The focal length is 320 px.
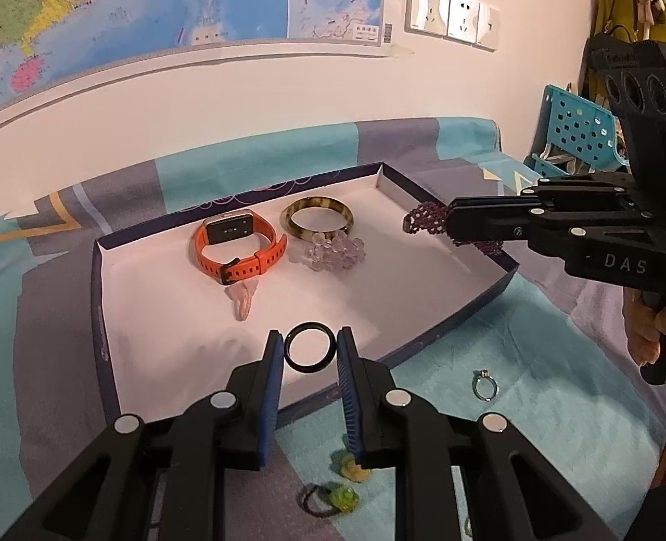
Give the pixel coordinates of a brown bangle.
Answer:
(317, 218)

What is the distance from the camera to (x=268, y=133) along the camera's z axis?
344mm

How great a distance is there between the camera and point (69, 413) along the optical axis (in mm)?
135

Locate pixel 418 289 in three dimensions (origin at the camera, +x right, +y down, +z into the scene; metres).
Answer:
(0.067, 0.015, 0.247)

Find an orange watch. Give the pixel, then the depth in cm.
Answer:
(238, 247), 26.2 cm

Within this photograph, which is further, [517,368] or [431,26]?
[431,26]

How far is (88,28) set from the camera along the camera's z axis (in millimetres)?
159

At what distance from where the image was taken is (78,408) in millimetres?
140

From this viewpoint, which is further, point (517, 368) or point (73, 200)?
point (73, 200)

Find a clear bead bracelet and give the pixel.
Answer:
[336,252]

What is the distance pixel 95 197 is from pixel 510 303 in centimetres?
40.5

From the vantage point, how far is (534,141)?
0.76 metres

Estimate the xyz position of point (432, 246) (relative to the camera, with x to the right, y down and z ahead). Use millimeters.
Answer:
(93, -22, 290)

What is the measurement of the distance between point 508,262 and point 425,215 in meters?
0.12

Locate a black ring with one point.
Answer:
[310,349]

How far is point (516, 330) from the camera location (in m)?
0.22

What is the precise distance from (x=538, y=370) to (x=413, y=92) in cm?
41.4

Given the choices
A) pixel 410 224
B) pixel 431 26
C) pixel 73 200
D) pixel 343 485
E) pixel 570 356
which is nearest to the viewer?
pixel 343 485

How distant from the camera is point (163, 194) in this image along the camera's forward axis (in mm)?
297

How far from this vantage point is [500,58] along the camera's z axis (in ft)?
1.56

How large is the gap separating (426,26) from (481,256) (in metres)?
0.35

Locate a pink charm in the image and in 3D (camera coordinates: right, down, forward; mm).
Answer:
(244, 300), at (-61, 21, 216)

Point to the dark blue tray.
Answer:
(456,322)
